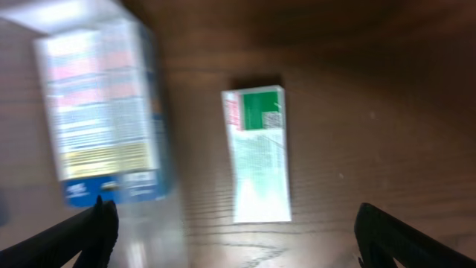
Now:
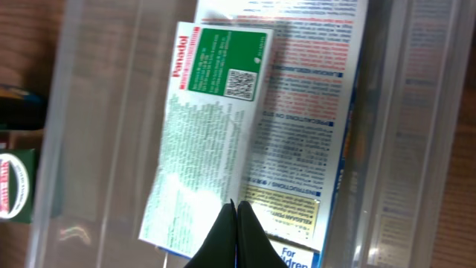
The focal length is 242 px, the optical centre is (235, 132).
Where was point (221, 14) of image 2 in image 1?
[51, 52]
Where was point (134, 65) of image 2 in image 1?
[21, 98]
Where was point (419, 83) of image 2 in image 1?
[186, 57]
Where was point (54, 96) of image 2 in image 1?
out of view
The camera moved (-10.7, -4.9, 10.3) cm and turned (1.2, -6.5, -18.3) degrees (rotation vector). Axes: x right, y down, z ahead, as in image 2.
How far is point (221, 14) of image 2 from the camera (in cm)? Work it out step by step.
In image 1: (51, 52)
Lens distortion: small
Without the rotation = (51, 52) rotated by (-1.2, 6.5, 18.3) degrees = (122, 17)
Disparity in x = 122 − 221 = -99 px
Pixels from centre = 122 − 235 = -113 px
Depth = (focal length × move right − pixels from centre × move ahead) / disparity = (242 × (-10.7) − (-113) × 10.3) / (-99) = (-2589.4 − (-1163.9)) / (-99) = -1425.5 / (-99) = 14.4 cm
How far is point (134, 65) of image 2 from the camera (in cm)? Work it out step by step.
In image 1: (21, 98)
Lens distortion: small
Without the rotation = (21, 98) rotated by (-1.2, 6.5, 18.3) degrees = (84, 50)
Disparity in x = 84 − 134 = -50 px
Pixels from centre = 84 − 235 = -151 px
Depth = (focal length × move right − pixels from centre × move ahead) / disparity = (242 × (-10.7) − (-151) × 10.3) / (-50) = (-2589.4 − (-1555.3)) / (-50) = -1034.1 / (-50) = 20.7 cm
